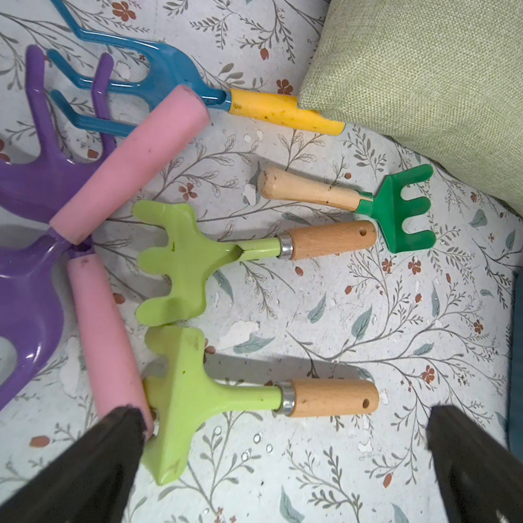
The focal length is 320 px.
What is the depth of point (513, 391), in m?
0.337
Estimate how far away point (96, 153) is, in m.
0.204
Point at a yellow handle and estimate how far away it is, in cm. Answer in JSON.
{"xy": [276, 109], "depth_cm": 24.5}
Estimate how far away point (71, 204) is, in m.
0.165
